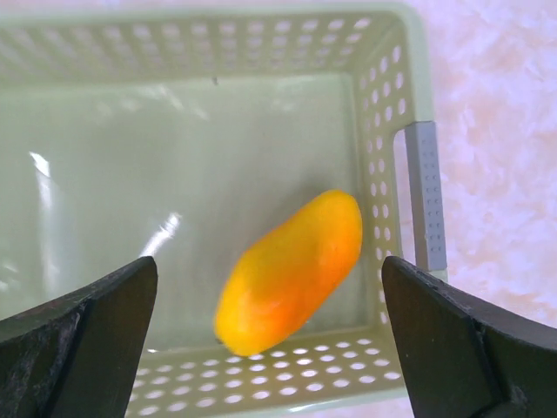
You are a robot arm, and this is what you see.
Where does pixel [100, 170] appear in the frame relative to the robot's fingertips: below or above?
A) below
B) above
B
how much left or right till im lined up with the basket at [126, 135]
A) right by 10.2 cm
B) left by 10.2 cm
B
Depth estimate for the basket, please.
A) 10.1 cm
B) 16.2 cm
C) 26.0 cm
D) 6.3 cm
C
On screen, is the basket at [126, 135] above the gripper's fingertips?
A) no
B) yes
B
